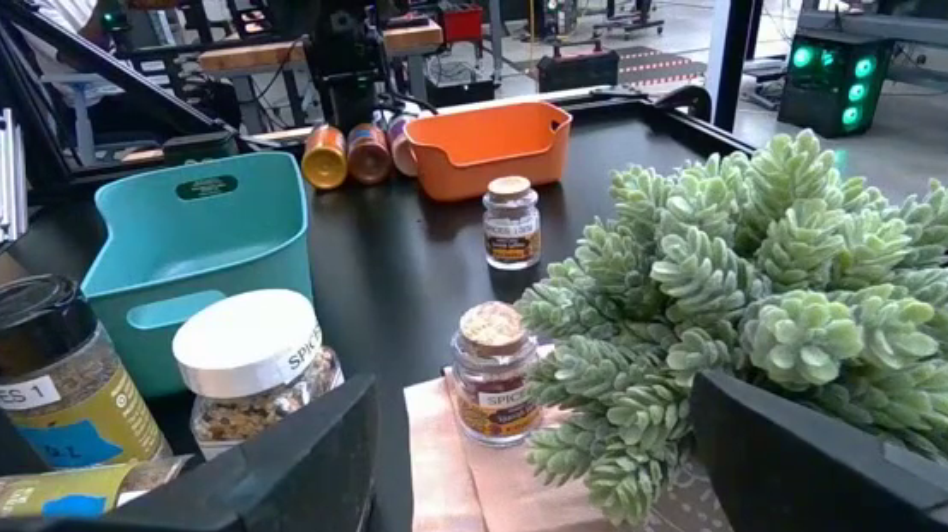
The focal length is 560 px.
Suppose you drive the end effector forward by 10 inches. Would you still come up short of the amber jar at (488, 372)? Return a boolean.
false

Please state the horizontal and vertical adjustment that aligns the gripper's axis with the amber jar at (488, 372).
left 0.2 inches / down 2.2 inches

